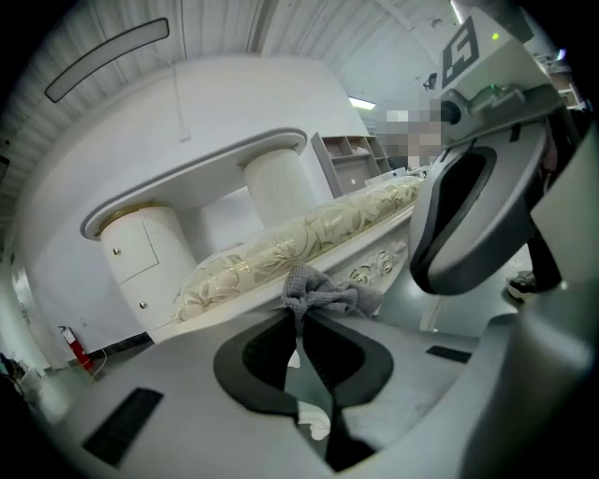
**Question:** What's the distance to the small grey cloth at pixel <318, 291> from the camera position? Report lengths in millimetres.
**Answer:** 107

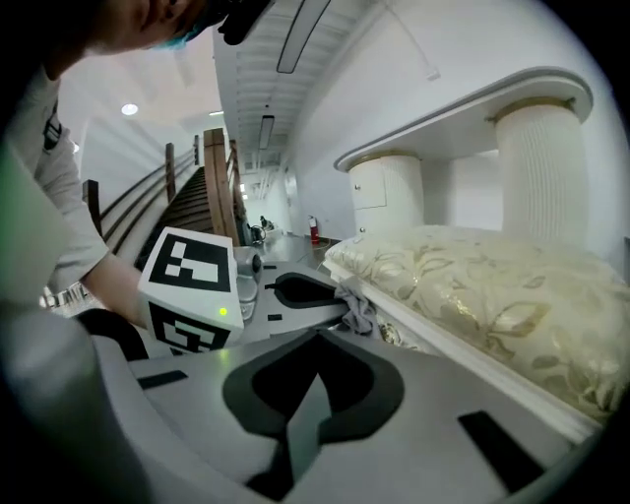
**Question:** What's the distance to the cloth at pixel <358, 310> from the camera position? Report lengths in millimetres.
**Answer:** 140

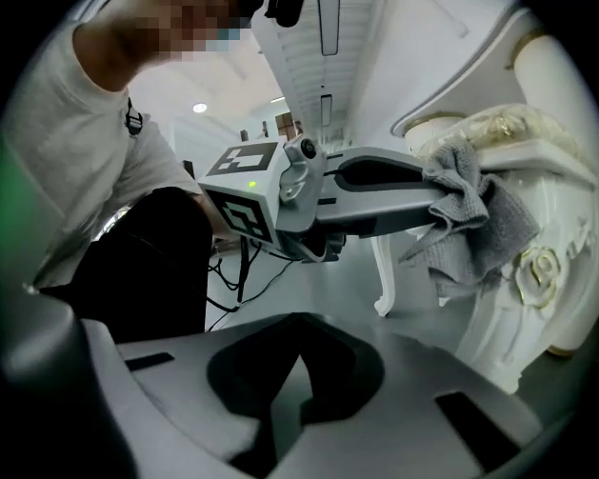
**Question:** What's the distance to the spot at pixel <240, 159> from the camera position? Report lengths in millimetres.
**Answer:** 117

